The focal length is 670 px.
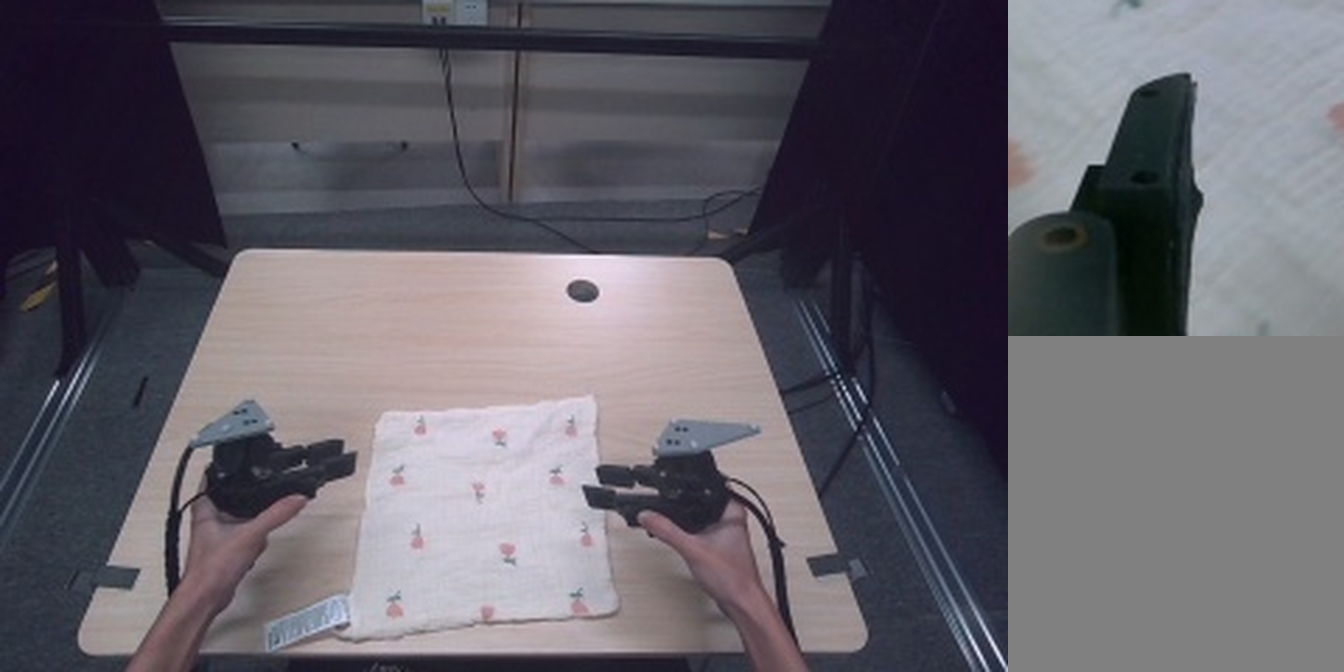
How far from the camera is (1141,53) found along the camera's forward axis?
0.724 ft

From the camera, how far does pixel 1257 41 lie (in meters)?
0.21

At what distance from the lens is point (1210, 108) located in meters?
0.20

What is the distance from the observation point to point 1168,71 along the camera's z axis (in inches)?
8.41

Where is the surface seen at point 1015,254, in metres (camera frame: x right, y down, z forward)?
(-0.016, 0.008, 0.069)

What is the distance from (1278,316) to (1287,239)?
2.0 cm

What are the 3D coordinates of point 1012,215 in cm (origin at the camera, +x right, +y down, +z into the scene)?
(-4.8, 1.3, 20.2)

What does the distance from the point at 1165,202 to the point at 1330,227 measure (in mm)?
105

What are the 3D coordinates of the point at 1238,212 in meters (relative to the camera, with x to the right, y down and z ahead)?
(0.017, 0.012, 0.181)

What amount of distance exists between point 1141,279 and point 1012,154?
0.15 meters

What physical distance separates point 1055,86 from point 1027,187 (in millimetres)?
38

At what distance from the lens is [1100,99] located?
8.48 inches

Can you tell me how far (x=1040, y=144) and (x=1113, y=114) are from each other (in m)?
0.03

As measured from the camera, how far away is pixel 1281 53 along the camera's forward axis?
0.669 ft

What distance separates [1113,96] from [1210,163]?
1.75 inches

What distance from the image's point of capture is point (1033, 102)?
223mm

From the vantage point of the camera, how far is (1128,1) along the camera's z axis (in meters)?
0.24

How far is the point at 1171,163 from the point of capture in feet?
0.26
